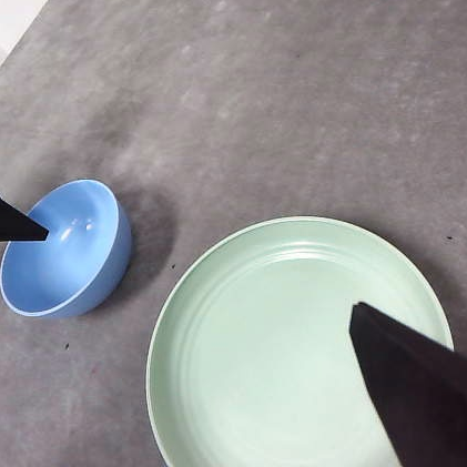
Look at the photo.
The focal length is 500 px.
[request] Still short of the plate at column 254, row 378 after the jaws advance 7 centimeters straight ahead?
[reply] Yep.
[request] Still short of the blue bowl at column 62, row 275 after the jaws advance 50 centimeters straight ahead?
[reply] Nope.
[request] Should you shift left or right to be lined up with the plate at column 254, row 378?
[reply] Right.
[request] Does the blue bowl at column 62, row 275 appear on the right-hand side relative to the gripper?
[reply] Nope.
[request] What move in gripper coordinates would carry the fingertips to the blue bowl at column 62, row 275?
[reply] Left: 10.1 centimeters, down: 17.2 centimeters, forward: 32.0 centimeters.
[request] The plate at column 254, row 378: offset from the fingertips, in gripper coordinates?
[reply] Right: 5.9 centimeters, down: 16.6 centimeters, forward: 17.0 centimeters.
